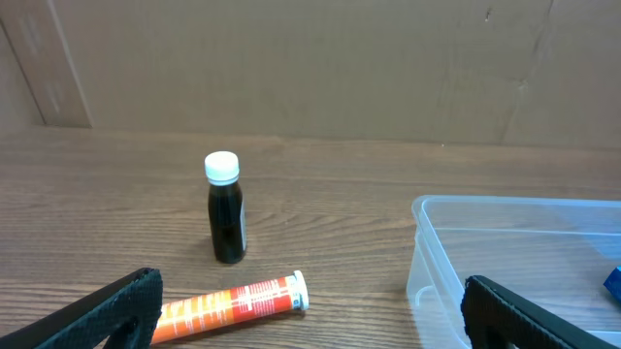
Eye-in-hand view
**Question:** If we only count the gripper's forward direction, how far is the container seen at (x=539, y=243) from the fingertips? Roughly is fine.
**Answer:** 165 mm

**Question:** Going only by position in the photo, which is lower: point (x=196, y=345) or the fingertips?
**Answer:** point (x=196, y=345)

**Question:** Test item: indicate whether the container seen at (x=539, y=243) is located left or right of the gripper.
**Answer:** right

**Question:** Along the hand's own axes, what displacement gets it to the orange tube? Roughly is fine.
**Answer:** left: 82 mm, then down: 133 mm, then forward: 104 mm

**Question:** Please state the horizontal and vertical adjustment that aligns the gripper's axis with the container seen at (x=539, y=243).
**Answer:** right: 215 mm, then down: 114 mm

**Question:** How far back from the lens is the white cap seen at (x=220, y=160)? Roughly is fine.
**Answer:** 285 mm

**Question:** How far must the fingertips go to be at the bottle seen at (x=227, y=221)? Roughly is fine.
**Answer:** 218 mm

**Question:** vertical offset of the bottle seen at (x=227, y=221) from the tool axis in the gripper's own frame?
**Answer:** down: 98 mm

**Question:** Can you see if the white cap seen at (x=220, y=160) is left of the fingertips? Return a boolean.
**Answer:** true

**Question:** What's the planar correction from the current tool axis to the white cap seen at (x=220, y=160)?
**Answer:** left: 82 mm, then down: 40 mm

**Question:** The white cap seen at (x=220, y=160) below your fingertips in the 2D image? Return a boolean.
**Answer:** false

